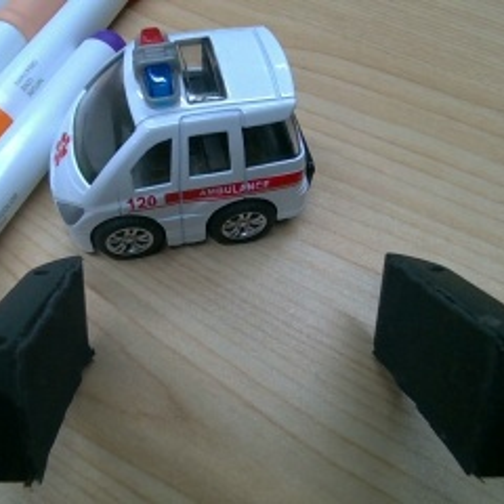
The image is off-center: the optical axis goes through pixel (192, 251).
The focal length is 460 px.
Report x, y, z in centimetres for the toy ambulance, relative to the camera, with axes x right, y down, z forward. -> [-0.2, -2.2, 9.0]
